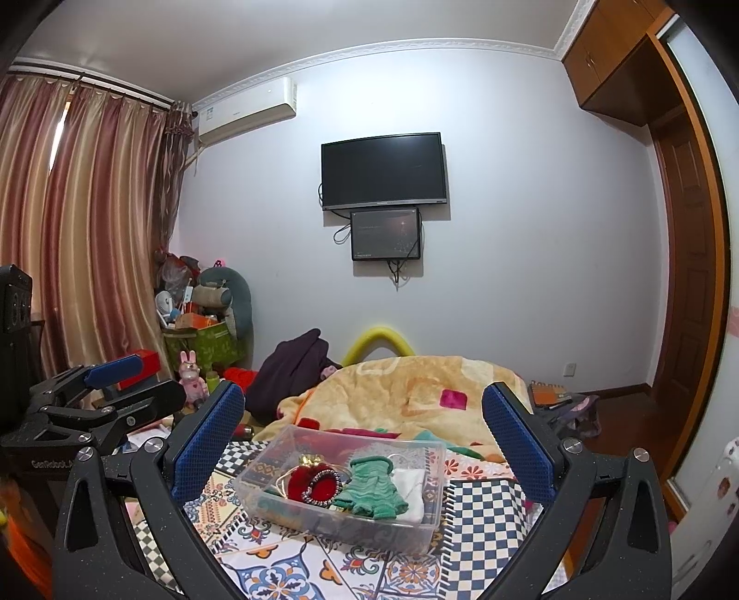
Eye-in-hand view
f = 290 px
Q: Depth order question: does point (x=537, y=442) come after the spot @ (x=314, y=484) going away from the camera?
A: no
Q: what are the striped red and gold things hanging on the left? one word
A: curtains
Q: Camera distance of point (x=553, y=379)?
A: 1.51 metres
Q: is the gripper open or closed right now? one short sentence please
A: the gripper is open.
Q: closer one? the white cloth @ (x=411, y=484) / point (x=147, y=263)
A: the white cloth @ (x=411, y=484)
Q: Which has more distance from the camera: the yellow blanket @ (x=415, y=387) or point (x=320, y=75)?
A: point (x=320, y=75)
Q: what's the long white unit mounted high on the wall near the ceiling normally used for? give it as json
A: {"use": "cooling or heating the room"}
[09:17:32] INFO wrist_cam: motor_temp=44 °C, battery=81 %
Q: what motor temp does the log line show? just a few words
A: 44 °C
